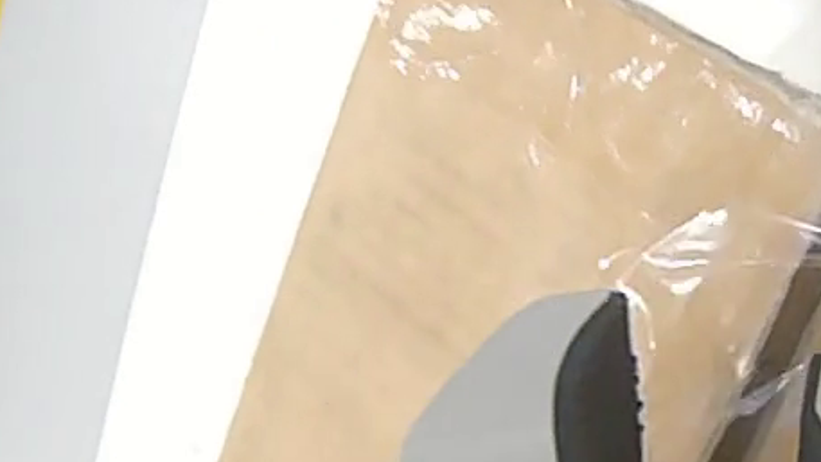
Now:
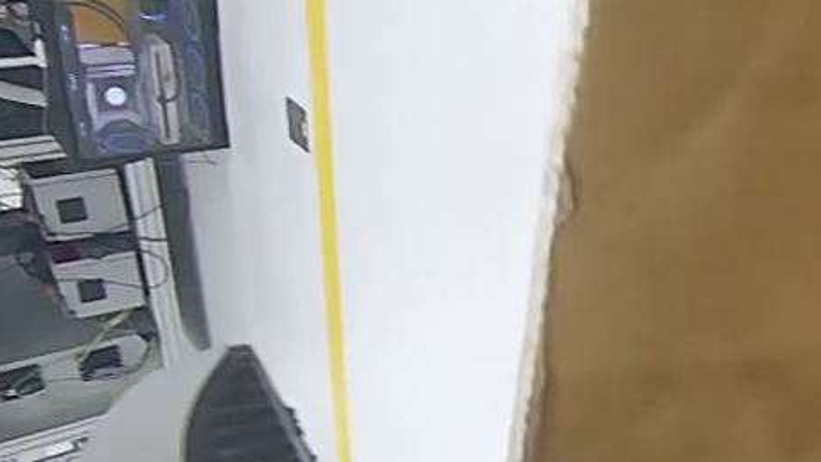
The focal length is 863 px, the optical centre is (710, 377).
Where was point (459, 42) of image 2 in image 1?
[125, 148]
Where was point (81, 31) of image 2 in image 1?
out of view
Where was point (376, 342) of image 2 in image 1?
out of view
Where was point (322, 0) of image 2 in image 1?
out of view
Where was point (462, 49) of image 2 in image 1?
[127, 156]
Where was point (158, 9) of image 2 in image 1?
out of view
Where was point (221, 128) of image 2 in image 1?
out of view
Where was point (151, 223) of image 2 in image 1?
out of view
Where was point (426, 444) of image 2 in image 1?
out of view
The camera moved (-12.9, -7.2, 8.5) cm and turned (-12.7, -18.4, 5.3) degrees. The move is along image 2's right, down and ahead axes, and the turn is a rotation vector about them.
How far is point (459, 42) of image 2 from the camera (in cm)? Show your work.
Same point in image 1: (125, 148)
Lens distortion: too large to triangulate
Depth ≈ 157.0 cm
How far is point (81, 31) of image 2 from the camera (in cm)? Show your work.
Same point in image 1: out of view, so can't triangulate
Depth ≈ 215.4 cm
